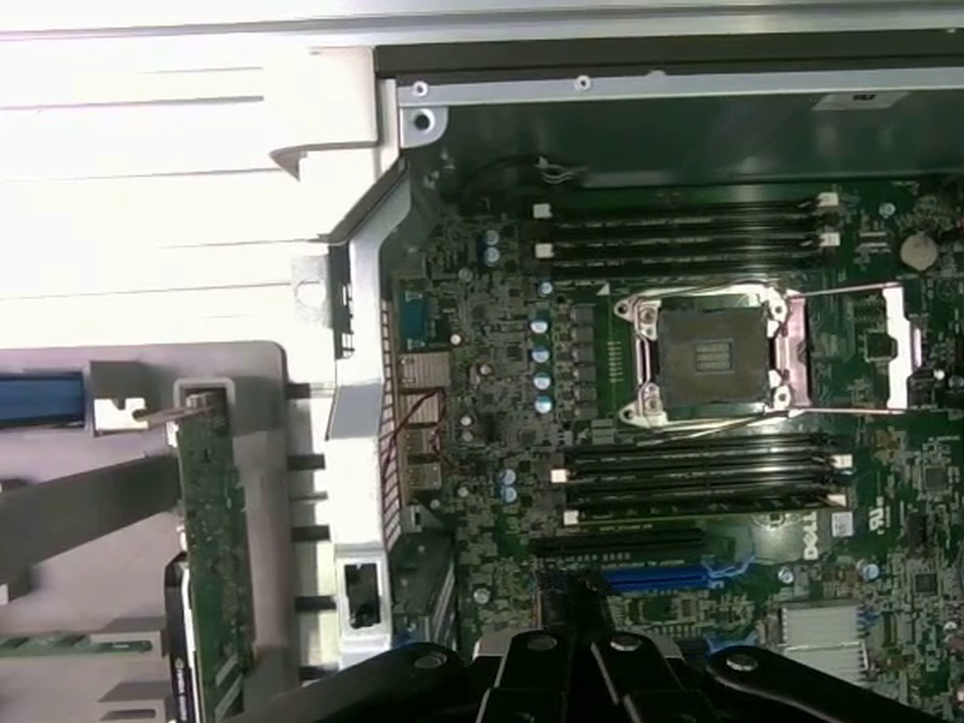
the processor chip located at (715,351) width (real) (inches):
2.3
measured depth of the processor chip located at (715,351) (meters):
0.359
